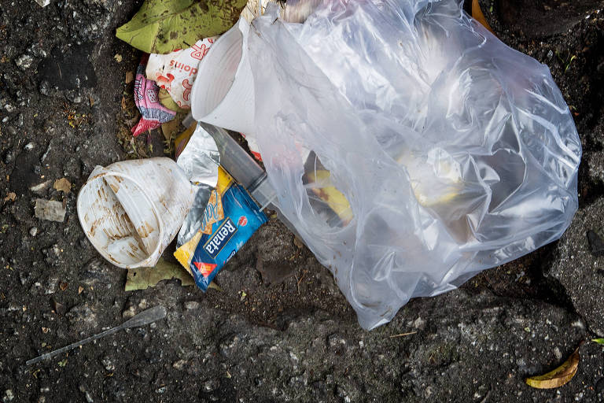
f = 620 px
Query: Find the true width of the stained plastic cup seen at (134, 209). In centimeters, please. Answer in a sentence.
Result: From the image, the width of the stained plastic cup seen at (134, 209) is estimated at 6.8 centimeters.
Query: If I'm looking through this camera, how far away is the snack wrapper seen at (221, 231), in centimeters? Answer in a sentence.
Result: The distance between the lens and the snack wrapper seen at (221, 231) is 38.9 centimeters.
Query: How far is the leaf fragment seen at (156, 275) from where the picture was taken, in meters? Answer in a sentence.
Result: The leaf fragment seen at (156, 275) appears at a camera distance of 0.382 meters.
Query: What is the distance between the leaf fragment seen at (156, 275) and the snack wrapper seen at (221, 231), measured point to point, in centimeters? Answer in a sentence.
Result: The direct distance between the leaf fragment seen at (156, 275) and the snack wrapper seen at (221, 231) works out to 4.8 centimeters.
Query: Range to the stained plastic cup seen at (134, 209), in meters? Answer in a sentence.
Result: The camera sees the stained plastic cup seen at (134, 209) at a depth of 0.365 meters.
